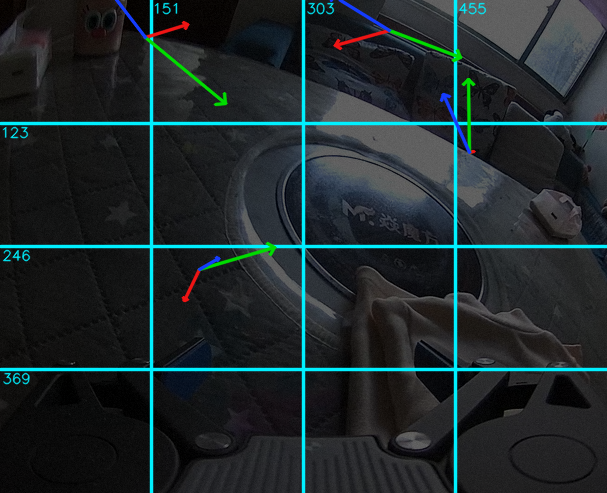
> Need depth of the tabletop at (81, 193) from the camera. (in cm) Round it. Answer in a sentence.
The estimated depth of the tabletop at (81, 193) from the camera is 22 cm.
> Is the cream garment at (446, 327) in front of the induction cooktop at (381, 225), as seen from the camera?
Yep
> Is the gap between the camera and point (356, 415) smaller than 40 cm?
Yep
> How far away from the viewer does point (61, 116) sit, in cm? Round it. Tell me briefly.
The scene depth at point (61, 116) is 28 cm.
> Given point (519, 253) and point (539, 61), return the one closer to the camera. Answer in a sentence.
Out of point (519, 253) and point (539, 61), closest to the camera is point (519, 253).
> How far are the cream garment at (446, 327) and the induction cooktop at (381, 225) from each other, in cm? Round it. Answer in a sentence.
From the cream garment at (446, 327) to the induction cooktop at (381, 225) it is 13 cm.
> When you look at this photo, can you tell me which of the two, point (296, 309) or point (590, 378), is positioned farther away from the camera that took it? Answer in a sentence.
Looking at point (296, 309) and point (590, 378), the one further back is point (590, 378).
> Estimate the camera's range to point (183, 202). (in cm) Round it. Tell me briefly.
Along the camera's viewing axis, point (183, 202) is 25 cm out.
